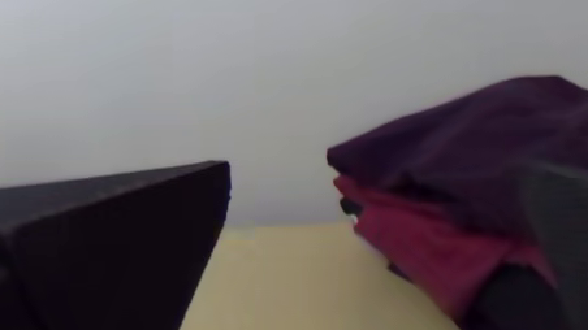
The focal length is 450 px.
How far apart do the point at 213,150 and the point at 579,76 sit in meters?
0.559

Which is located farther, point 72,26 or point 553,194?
point 72,26

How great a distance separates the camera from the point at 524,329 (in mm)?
276

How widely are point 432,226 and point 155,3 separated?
533 millimetres

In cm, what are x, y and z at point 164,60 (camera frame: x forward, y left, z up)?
(66.6, 20.5, 15.3)

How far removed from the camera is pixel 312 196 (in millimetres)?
669

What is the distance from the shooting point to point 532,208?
9.2cm

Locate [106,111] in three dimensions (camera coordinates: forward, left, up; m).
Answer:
(0.716, 0.323, 0.075)

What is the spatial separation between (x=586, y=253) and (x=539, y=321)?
23.7 cm

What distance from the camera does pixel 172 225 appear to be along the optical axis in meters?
0.085

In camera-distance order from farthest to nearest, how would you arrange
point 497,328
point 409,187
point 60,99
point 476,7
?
point 60,99
point 476,7
point 409,187
point 497,328

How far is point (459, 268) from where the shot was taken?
309mm

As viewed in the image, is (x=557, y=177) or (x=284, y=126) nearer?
(x=557, y=177)

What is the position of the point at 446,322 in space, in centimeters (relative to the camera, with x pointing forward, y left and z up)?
(34.3, -11.9, -13.7)

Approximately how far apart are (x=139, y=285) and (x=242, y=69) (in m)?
0.588

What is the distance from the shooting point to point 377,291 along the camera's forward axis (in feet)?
1.375

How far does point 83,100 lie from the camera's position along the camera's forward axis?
2.370 feet

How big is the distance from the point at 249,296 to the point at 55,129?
1.746ft

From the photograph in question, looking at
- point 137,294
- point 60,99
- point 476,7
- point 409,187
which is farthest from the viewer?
point 60,99

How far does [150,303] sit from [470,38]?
585mm

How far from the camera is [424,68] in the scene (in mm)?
586

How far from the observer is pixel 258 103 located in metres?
0.650

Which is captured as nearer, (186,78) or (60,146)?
(186,78)
